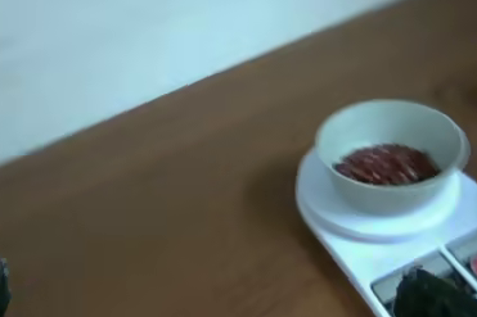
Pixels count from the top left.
Input: Identify whether the scale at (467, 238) is left or right of the gripper in the image. Reply in plain English.
Output: Easy: right.
Input: hmm, the bowl at (372, 122)... left of my hand or right? Reply in plain English.
Output: right
Input: Robot self-check: advance 40 cm in gripper direction; still short of the bowl at (372, 122)? True or false?
Output: False
